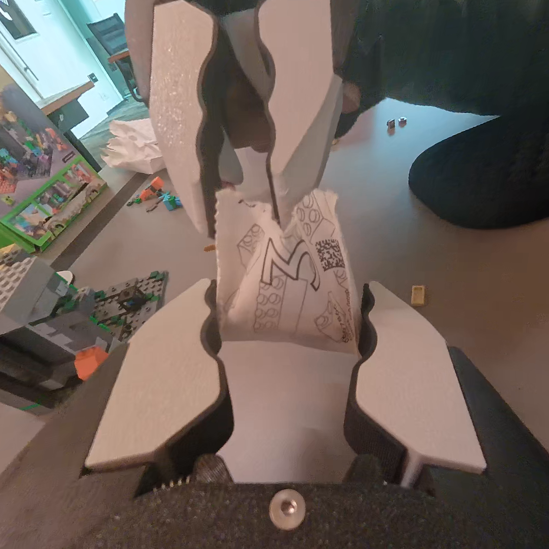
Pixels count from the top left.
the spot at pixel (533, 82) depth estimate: 251 mm
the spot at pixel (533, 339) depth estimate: 152 mm
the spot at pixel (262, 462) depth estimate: 156 mm
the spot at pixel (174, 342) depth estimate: 89 mm
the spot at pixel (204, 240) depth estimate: 344 mm
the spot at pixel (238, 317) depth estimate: 108 mm
